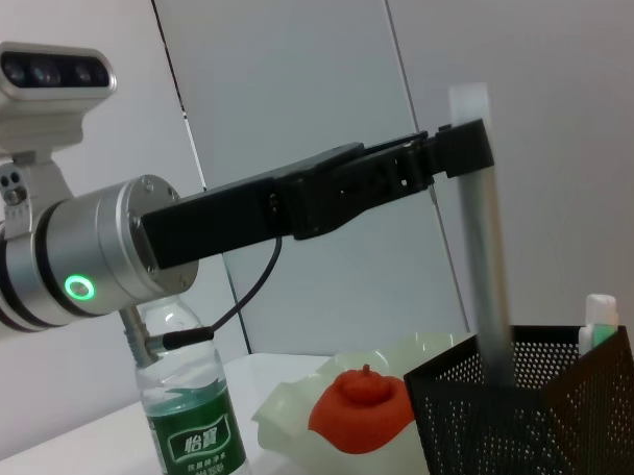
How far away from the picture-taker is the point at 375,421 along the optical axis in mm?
422

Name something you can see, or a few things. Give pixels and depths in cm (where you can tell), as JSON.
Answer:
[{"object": "pale translucent wavy-edged fruit plate", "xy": [295, 407], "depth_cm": 50.6}, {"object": "slim grey art knife", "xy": [480, 217]}]

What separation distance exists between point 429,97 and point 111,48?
48.7 cm

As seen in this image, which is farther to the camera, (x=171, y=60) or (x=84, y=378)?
(x=171, y=60)

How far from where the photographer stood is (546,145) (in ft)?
1.739

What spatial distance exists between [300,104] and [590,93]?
33.7cm

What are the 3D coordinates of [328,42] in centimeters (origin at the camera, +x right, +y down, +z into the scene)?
(1.3, -21.0, 67.9)

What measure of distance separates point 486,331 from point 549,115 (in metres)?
0.277

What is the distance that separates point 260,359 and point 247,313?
0.078 meters

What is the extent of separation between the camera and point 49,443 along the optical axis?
2.464 ft

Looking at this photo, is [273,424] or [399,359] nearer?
[273,424]

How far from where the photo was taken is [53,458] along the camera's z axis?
68.3 cm

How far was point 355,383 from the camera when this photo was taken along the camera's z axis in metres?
0.454

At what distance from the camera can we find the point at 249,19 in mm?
764

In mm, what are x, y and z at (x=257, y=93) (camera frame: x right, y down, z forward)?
(-75, -180, 787)

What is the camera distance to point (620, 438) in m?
0.269

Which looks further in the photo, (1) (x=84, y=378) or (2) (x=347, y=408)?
(1) (x=84, y=378)

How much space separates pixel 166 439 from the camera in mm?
435
